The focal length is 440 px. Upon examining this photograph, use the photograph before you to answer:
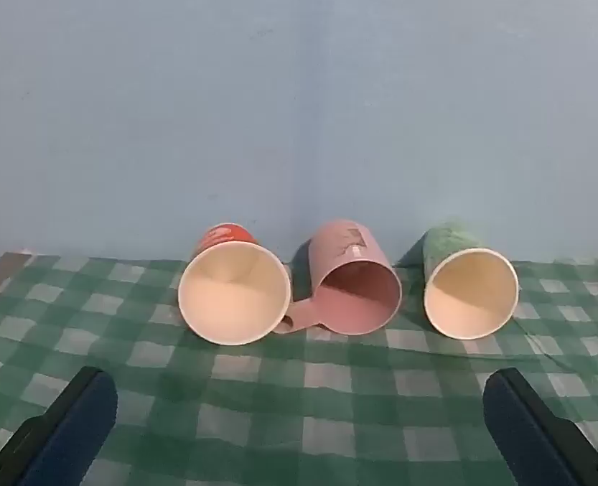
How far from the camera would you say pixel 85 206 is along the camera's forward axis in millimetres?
441

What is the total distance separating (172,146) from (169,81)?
6.5cm

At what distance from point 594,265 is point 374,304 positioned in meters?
0.351

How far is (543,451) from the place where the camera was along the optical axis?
6.9cm

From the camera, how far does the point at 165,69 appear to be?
15.21 inches

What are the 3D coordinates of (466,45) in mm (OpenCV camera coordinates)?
(168, -197, 388)

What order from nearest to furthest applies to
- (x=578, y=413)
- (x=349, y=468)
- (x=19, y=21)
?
(x=349, y=468) → (x=578, y=413) → (x=19, y=21)

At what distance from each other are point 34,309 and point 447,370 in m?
0.370

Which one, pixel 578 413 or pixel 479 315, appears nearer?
pixel 578 413

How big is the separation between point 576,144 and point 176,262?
0.480 m

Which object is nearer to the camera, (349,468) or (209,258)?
(349,468)

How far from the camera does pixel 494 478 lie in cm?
23.4

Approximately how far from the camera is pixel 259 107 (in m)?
0.409

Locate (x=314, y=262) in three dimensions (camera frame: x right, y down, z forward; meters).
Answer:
(0.013, 0.017, 0.385)

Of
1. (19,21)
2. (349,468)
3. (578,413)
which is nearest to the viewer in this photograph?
(349,468)

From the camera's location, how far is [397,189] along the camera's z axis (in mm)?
452

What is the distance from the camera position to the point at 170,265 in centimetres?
45.6

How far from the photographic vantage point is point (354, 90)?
1.331 feet

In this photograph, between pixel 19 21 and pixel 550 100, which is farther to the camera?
pixel 550 100

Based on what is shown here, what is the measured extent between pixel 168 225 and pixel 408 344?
0.272m

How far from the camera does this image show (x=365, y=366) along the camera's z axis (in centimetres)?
33.4

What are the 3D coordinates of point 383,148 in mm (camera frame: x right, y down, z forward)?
(86, -95, 433)

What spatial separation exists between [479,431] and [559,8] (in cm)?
42.7
